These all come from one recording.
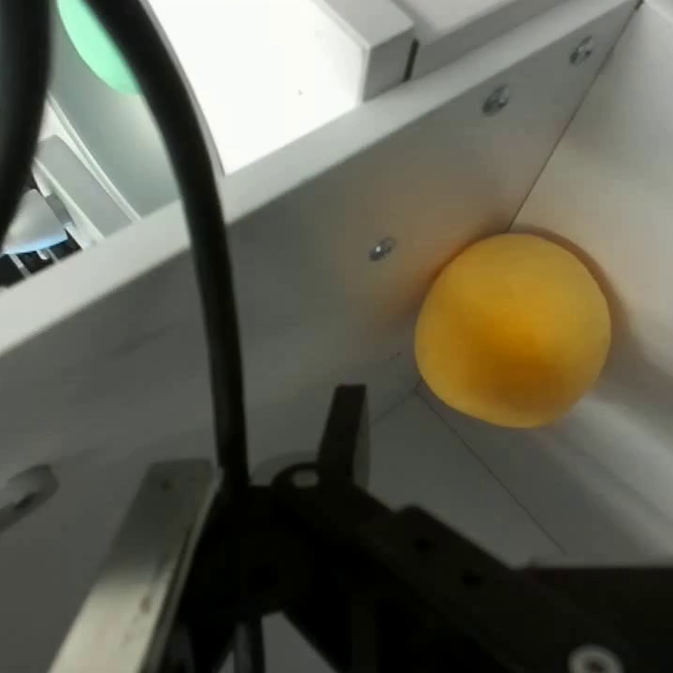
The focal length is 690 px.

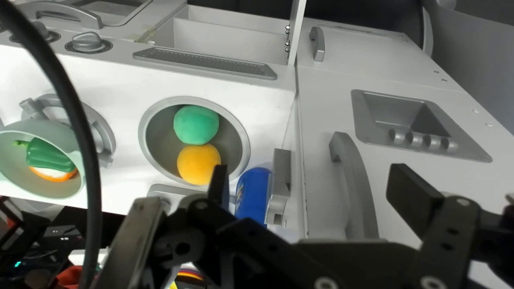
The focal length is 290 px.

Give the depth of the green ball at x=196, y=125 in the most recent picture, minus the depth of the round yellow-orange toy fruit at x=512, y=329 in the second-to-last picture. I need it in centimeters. 19.3 cm
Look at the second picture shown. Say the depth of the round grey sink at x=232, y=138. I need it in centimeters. about 42.4 cm
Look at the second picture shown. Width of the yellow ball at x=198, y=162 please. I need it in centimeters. about 6.5 cm
